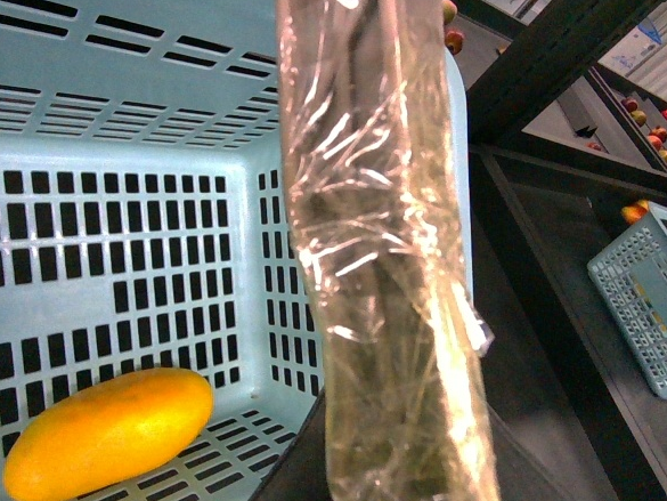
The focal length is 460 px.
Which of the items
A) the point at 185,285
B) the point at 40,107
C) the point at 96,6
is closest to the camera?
the point at 96,6

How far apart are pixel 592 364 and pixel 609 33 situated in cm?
55.5

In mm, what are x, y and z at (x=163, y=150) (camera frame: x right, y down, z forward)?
(-121, -72, 327)

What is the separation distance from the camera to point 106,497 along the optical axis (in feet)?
0.814

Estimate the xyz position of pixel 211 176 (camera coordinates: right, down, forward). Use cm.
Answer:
(-9.5, -5.8, 35.8)

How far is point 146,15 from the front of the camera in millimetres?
166

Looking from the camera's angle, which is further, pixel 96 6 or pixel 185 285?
pixel 185 285

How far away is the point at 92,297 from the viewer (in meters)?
0.303

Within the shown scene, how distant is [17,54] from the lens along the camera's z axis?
6.92 inches

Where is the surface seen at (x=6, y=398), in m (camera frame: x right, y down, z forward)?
(-0.191, 0.087, 0.268)

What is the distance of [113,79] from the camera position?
20.8 centimetres

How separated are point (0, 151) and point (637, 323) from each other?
44.17 inches

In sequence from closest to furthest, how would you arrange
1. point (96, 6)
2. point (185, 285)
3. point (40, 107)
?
point (96, 6) < point (40, 107) < point (185, 285)

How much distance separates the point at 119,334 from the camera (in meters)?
0.309

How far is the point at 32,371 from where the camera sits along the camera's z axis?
0.278 meters

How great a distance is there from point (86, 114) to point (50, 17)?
0.096 meters

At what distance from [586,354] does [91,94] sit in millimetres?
819

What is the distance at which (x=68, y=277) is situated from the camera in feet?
0.964

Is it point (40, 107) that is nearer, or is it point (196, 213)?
point (40, 107)

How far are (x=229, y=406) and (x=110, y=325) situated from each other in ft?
0.363

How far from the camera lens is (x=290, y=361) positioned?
1.134 feet

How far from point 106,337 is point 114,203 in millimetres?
90

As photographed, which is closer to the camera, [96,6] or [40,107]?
[96,6]
